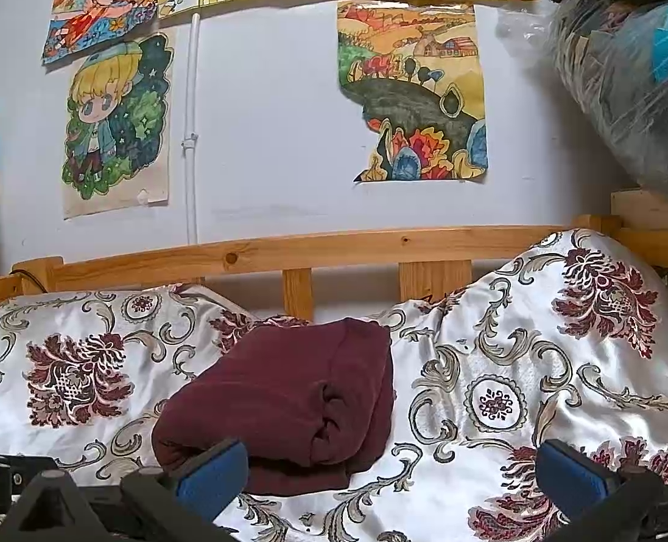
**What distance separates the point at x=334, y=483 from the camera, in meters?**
0.350 m

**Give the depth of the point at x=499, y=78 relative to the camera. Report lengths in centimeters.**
75.8 cm

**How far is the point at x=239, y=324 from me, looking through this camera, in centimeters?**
71.3 cm

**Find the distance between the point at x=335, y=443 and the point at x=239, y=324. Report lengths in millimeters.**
397 mm

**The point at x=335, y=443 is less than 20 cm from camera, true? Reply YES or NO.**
NO

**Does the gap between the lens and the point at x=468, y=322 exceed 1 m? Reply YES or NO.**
NO

